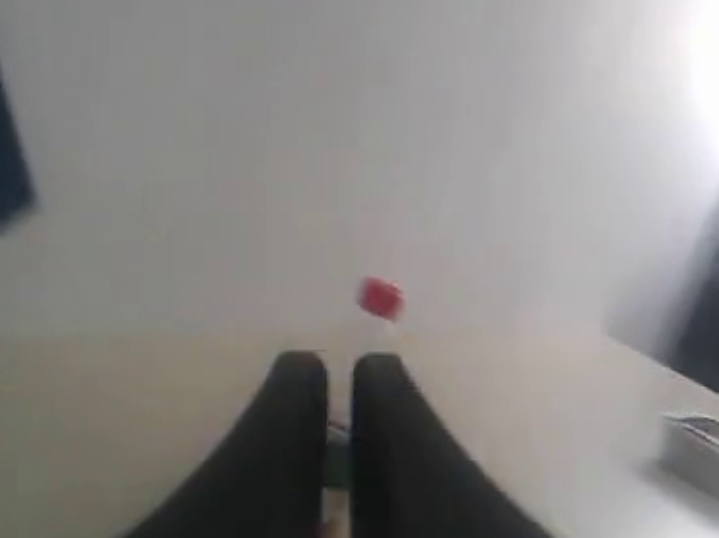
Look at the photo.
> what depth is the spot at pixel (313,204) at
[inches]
43.6 in
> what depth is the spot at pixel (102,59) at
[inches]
32.2 in
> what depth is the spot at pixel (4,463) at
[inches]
28.0 in
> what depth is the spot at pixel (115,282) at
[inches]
37.3 in
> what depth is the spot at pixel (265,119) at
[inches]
38.7 in
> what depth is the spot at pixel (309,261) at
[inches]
45.4 in
